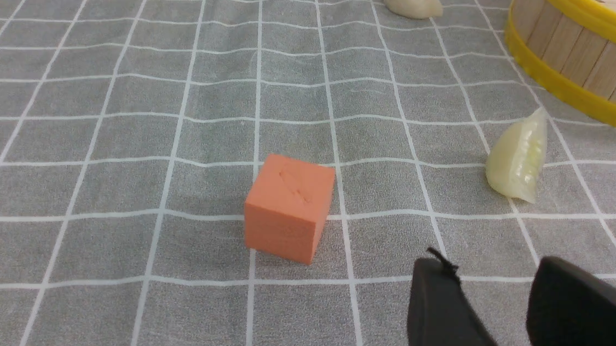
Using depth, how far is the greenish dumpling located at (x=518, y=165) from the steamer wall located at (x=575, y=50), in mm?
114mm.
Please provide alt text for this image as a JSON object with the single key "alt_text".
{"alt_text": "Reddish-orange block and pale dumpling-like objects on a grey grid-patterned cloth, with a round yellow container and dark gripper fingers partly in view"}
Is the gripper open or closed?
The gripper is open.
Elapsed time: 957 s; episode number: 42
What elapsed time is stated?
957 s
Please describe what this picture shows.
A reddish-orange block and pale, dumpling-like objects lie on a grey cloth with a light grid pattern, with part of a round yellow container at the upper right and dark gripper fingers at the lower right.
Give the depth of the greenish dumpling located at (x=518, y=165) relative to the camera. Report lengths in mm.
277mm.
